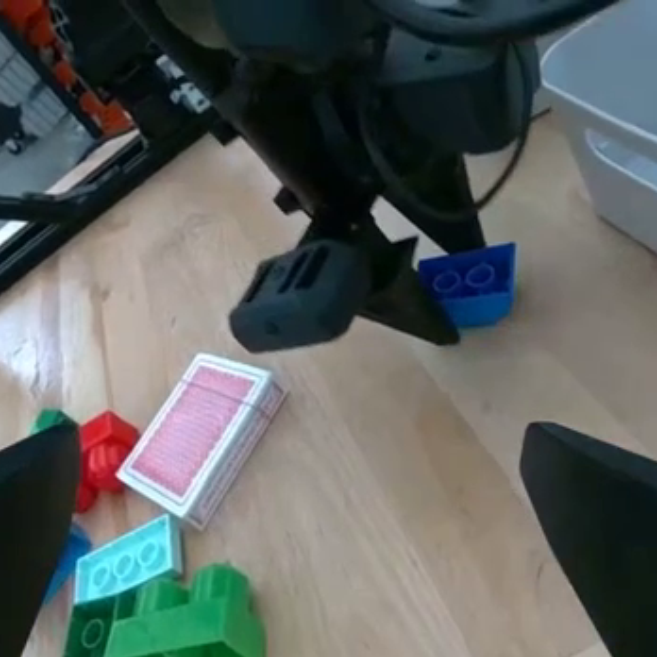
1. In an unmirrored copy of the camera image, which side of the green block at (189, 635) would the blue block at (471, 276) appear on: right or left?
right
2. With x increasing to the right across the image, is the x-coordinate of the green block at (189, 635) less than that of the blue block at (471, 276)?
yes
